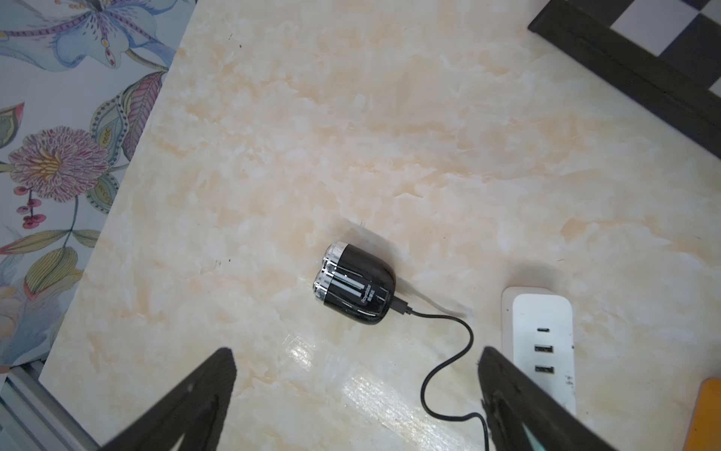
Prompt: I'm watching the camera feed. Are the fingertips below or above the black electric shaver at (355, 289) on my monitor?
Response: below

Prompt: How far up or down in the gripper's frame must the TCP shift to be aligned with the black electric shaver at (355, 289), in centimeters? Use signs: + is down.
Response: 5.8

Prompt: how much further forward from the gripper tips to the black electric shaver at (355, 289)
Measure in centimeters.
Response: 10.5

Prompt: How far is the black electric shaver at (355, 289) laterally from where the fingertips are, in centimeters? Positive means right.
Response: -0.2

